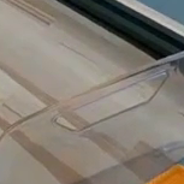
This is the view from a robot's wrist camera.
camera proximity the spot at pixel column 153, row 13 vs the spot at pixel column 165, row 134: The spot at pixel column 165, row 134
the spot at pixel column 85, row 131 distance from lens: 342 millimeters
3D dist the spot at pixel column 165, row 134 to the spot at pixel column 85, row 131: 65 millimeters
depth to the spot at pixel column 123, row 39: 393 millimeters
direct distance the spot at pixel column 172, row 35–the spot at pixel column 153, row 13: 37 millimeters
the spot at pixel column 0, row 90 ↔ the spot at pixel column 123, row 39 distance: 127 millimeters
